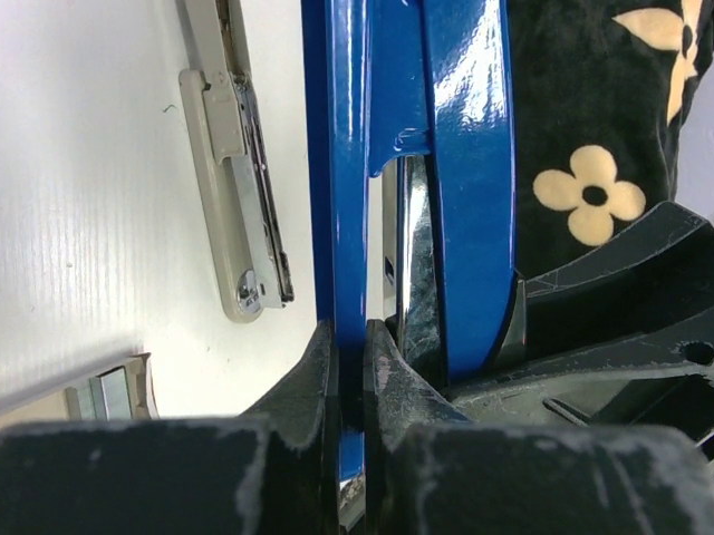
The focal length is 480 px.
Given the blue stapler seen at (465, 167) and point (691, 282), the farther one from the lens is point (691, 282).
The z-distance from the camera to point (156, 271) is 0.250 metres.
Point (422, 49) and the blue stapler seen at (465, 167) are 0.028 metres apart.
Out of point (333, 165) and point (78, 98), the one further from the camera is point (78, 98).
